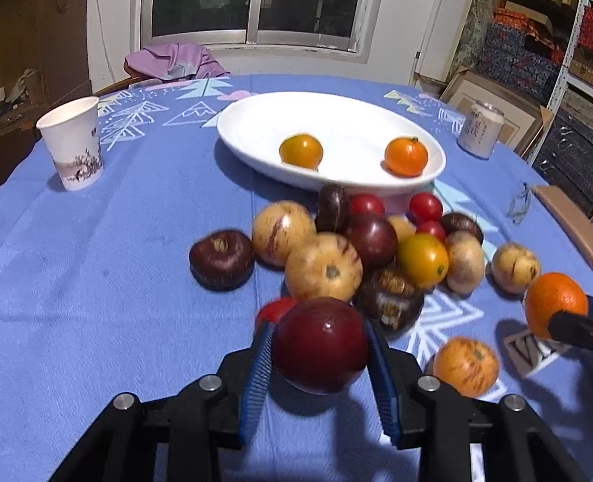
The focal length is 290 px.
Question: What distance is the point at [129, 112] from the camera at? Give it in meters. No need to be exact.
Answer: 0.40 m

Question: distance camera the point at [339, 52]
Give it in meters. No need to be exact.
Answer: 1.27 m

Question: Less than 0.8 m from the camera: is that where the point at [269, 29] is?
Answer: no

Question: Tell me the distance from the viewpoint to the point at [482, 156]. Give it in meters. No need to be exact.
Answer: 0.40 m

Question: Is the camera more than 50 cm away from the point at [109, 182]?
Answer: no

